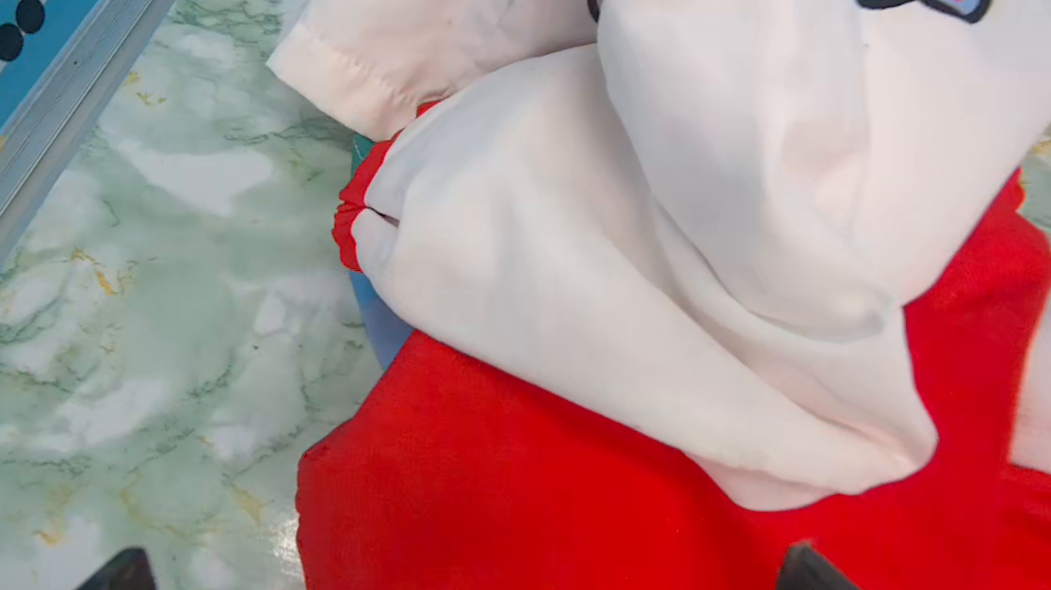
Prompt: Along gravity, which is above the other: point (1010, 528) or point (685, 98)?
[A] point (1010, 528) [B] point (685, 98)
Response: [B]

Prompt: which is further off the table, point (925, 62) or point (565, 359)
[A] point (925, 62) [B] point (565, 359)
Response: [A]

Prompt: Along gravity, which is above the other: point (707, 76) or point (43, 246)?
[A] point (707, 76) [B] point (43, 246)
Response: [A]

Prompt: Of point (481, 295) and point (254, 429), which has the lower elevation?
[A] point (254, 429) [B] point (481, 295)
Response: [A]

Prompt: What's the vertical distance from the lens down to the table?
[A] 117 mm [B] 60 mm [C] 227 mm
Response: [C]

